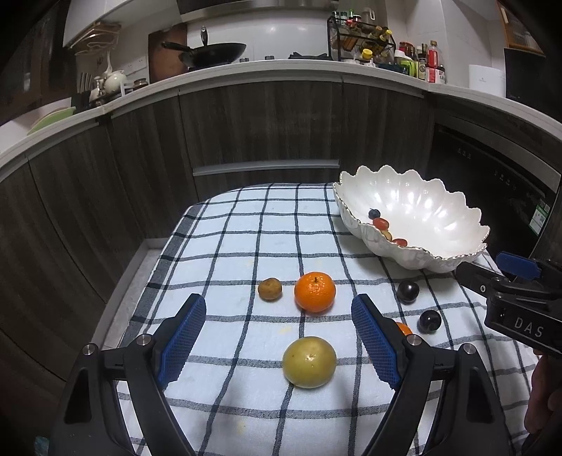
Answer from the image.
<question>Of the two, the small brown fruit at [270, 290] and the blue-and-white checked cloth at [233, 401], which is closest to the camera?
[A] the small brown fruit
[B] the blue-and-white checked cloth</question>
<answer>[B]</answer>
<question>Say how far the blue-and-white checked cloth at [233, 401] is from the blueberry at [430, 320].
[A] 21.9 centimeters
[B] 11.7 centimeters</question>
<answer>[A]</answer>
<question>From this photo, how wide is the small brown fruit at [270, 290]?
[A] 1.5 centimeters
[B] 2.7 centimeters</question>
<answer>[B]</answer>
